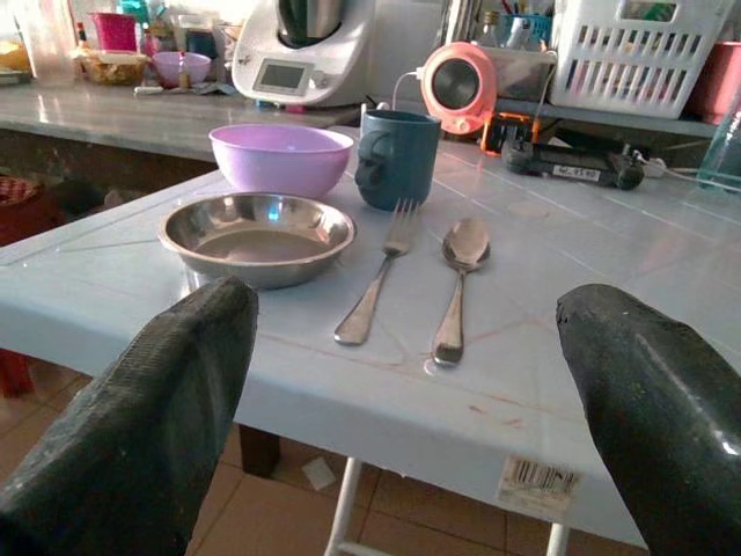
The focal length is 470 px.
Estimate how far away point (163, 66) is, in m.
1.165
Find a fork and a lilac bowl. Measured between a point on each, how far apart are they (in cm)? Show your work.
Fork: at (353, 329), depth ≈ 29.0 cm
Lilac bowl: at (266, 153), depth ≈ 41.5 cm
Gap in the image plane ≈ 16.2 cm
Depth gap = 41.5 − 29.0 = 12.5 cm
Distance = √(gap in the image plane² + depth gap²) = √(16.2² + 12.5²) = 20.5 cm
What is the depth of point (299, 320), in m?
0.296
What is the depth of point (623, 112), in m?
0.802
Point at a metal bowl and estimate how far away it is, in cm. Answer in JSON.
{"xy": [269, 240], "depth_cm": 38.1}
